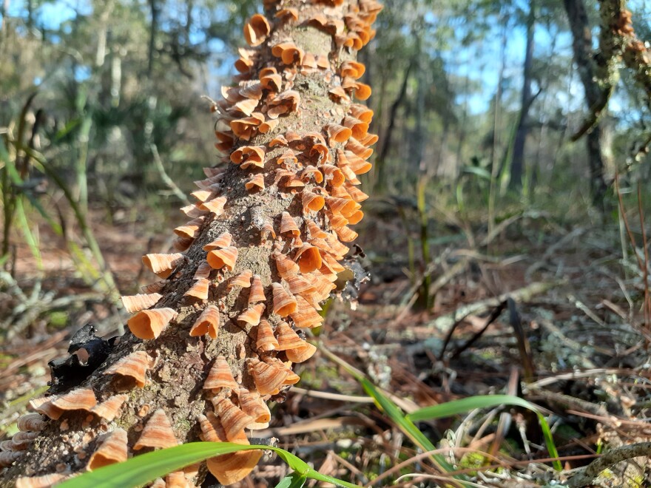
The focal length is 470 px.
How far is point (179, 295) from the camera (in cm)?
21.1
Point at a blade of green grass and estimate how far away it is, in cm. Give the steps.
Pixel: (488, 404)
Opposite edges: (407, 414), (550, 430)
Size in pixels = √((550 - 407)² + (430 - 414)²) = 144 px
Physical size ≈ 7.3 cm
Distance from the camera = focal length × physical size / size in pixels = 470 × 7.3 / 144 = 23.8 cm
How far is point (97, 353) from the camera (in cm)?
21.1
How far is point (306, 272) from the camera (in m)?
0.23
